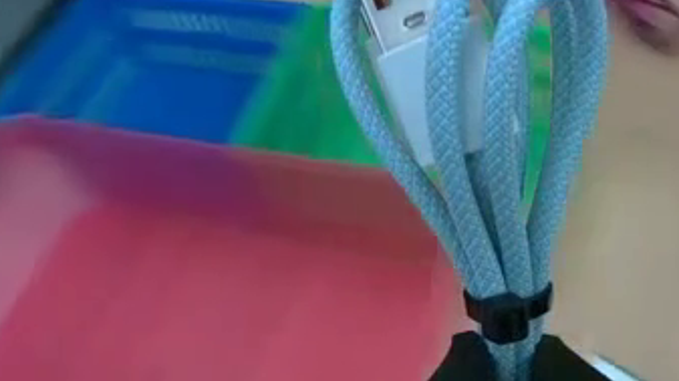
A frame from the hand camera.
[request] camera to the spot at (73, 101) distance pls
Give it in inches.
[reply] 16.5 in
[request] Range to the spot at (79, 202)? Give it in inches.
[reply] 15.7 in
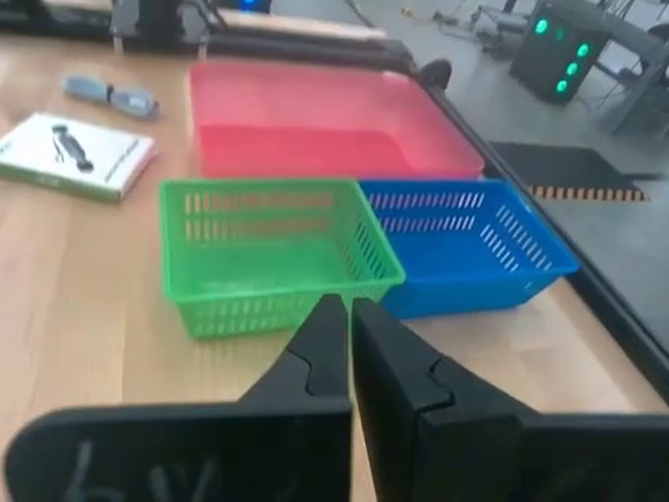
[request] camera to the spot at (293, 346) distance pls
Give it in inches.
[reply] 3.0 in
[request] Range to the spot at (170, 324)? Give it in inches.
[reply] 11.9 in
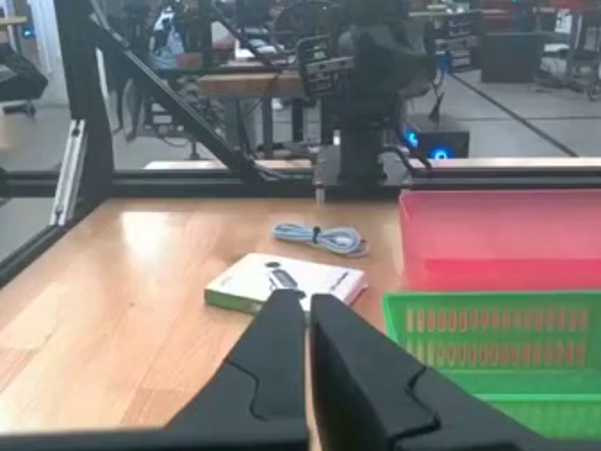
[request] camera to the spot at (521, 161) distance pls
Give it in inches.
[reply] 34.8 in
[request] Range to the spot at (68, 207)? Give it in inches.
[reply] 27.8 in
